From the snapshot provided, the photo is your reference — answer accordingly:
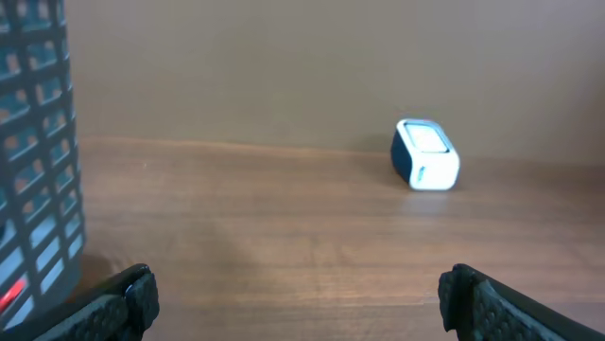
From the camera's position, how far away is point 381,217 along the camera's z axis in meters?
0.455

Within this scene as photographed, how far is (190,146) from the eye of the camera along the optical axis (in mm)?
590

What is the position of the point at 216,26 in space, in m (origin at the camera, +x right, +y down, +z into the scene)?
(-0.147, -0.247, 0.520)

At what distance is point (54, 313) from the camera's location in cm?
6.3

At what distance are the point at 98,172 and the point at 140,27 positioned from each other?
249 millimetres

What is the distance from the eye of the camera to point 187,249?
13.93 inches

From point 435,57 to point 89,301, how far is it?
2.115 ft

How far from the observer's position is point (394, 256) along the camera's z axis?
1.257 feet

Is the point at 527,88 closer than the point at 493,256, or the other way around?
the point at 493,256

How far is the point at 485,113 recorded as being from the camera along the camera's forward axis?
0.651 meters

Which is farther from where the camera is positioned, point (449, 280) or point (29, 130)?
point (29, 130)

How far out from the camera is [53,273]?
24.1 centimetres

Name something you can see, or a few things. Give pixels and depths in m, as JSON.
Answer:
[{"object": "scanner", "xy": [426, 154], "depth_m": 0.521}, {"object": "basket wall", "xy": [34, 162], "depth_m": 0.201}]

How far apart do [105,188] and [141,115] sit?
0.193 meters

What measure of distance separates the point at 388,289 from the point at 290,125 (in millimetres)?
381

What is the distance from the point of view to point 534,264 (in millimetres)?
396

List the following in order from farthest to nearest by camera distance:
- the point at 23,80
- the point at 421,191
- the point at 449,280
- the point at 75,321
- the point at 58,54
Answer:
the point at 421,191 → the point at 58,54 → the point at 23,80 → the point at 449,280 → the point at 75,321

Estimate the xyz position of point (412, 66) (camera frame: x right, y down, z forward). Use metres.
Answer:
(0.210, -0.201, 0.588)
